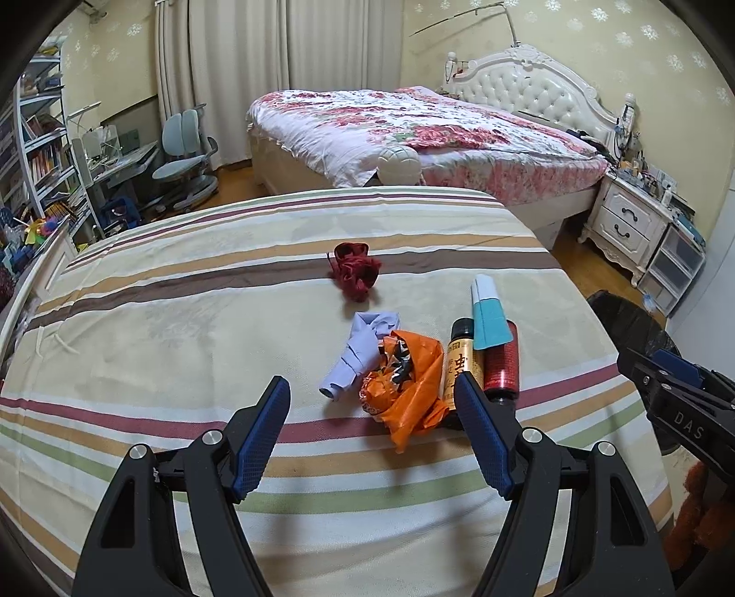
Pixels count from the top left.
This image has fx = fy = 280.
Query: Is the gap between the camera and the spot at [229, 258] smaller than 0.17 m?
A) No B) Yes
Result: A
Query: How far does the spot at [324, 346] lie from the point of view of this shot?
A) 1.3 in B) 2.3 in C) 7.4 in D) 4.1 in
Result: C
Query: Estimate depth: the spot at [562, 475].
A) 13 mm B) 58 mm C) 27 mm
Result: B
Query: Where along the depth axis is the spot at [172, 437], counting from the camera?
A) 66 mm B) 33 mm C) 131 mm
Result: C
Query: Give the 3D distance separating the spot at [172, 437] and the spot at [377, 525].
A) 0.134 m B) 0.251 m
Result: A
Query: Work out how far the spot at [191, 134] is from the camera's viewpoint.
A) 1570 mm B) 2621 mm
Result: A
